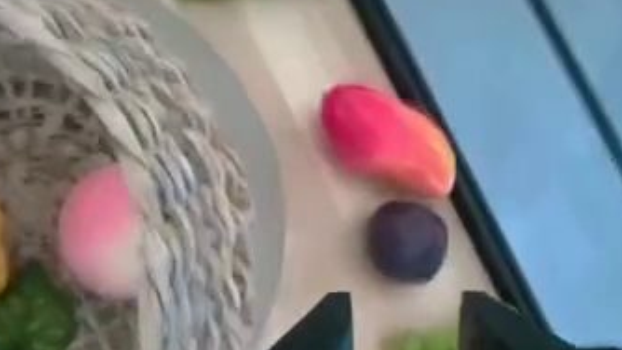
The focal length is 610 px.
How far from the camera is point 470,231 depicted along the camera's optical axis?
19.89 inches

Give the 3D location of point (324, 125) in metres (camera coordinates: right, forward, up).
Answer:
(0.012, 0.467, 0.037)

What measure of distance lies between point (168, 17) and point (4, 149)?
16.1 cm

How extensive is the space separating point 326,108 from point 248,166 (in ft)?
0.241

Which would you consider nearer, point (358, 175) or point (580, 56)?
point (358, 175)

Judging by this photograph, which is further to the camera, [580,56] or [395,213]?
[580,56]

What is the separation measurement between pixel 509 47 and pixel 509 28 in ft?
0.211

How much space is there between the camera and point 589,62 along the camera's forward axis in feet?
5.972

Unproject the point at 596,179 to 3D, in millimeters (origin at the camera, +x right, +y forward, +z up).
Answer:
(823, 1695, -13)

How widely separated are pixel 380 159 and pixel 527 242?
1.227 metres

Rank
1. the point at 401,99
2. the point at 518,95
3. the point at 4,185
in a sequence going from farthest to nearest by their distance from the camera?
1. the point at 518,95
2. the point at 401,99
3. the point at 4,185

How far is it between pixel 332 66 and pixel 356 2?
65 millimetres

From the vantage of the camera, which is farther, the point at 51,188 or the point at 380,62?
the point at 380,62

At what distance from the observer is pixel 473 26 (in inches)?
67.62

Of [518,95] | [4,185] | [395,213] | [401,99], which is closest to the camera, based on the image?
[4,185]

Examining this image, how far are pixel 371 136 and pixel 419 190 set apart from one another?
62 mm

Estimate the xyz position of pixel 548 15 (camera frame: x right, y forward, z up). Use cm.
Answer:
(71.8, 182.2, 47.8)

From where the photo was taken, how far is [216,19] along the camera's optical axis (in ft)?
1.589

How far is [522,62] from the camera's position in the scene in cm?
173.5

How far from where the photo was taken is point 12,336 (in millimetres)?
343

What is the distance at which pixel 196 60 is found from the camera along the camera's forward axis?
0.468 meters

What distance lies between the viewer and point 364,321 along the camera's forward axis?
1.487 ft

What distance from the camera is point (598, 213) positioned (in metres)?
1.660
